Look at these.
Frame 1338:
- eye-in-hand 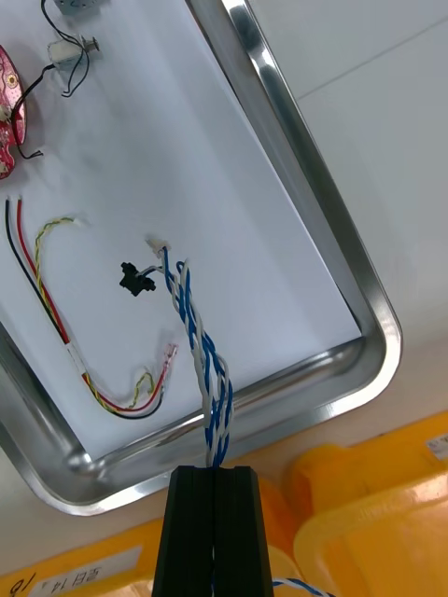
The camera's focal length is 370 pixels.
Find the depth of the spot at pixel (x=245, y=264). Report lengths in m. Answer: Estimated at 0.23 m.
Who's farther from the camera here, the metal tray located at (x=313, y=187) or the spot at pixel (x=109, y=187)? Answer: The spot at pixel (x=109, y=187), by depth.
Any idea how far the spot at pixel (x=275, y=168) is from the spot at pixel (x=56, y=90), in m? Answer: I get 0.14 m.
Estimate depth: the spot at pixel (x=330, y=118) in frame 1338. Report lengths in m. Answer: Roughly 0.21 m.
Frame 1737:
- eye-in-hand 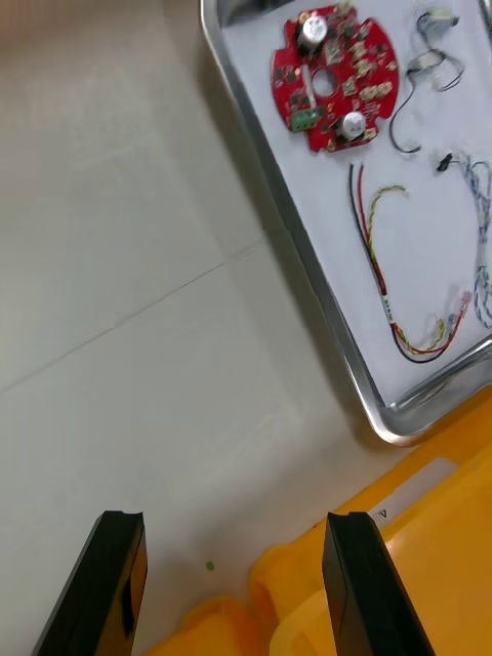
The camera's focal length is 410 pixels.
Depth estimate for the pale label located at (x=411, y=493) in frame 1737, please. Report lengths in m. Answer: Roughly 0.30 m.
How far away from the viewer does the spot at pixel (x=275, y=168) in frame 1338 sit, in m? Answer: Looks like 0.22 m.
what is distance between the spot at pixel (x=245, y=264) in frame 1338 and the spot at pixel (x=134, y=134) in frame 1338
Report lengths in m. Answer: roughly 0.10 m
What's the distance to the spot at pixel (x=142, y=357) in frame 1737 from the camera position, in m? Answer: Close to 0.27 m.
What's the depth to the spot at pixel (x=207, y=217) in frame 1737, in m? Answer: It's roughly 0.28 m from the lens.
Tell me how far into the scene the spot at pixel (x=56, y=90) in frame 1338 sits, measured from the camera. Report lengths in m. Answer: Approximately 0.22 m.
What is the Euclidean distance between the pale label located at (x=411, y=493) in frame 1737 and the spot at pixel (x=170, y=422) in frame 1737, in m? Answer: My estimate is 0.19 m.
